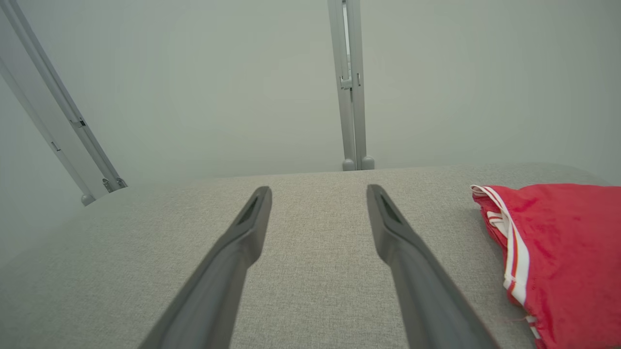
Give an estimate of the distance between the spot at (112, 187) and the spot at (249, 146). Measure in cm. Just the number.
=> 69.5
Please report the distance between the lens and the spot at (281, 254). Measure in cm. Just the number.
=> 30.5
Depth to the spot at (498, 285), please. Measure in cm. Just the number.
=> 23.1
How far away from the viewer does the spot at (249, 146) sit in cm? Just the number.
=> 83.9
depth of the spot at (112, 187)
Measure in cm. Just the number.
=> 102.3
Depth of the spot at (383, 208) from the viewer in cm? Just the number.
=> 9.3
